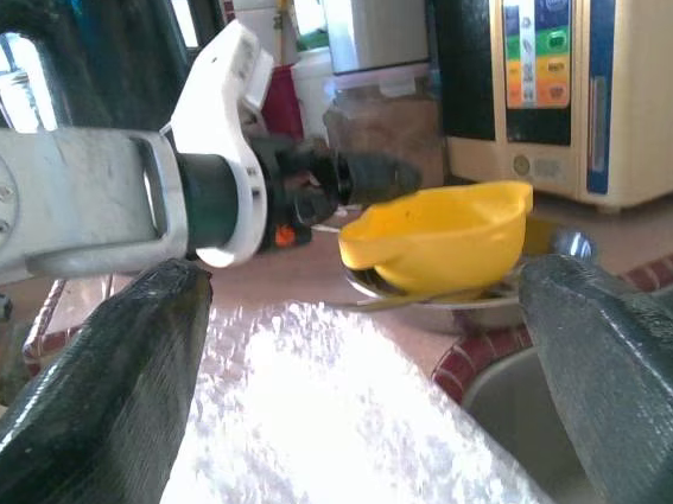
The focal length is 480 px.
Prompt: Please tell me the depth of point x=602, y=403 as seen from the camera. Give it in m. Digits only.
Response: 0.071

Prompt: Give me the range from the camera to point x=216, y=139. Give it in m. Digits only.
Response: 0.229

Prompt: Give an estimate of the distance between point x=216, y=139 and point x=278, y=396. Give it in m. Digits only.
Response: 0.124

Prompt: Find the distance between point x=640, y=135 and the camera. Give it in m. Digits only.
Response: 0.351

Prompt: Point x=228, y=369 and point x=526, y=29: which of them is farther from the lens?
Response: point x=526, y=29

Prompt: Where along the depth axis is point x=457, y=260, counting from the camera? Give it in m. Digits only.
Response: 0.274

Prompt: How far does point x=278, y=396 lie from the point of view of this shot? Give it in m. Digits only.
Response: 0.180

